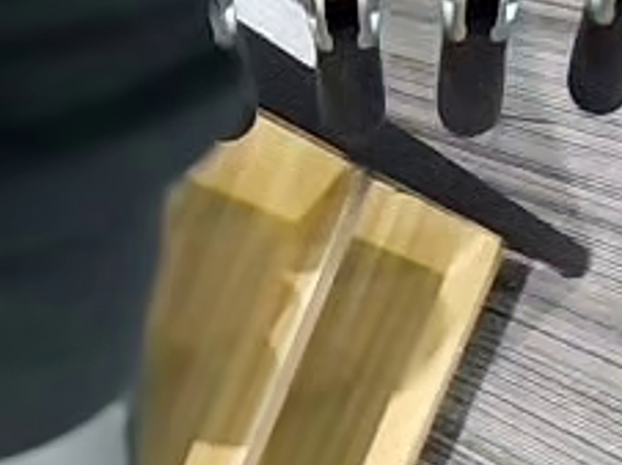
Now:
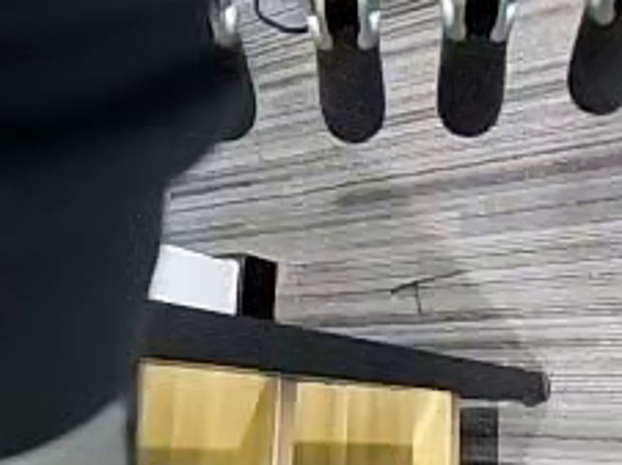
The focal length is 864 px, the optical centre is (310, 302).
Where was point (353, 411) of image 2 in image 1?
[400, 219]
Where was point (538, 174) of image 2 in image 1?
out of view
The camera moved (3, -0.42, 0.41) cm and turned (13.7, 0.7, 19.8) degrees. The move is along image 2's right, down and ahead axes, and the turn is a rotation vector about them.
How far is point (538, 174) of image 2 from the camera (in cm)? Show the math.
Same point in image 1: out of view, so can't triangulate
Depth ≈ 68.7 cm
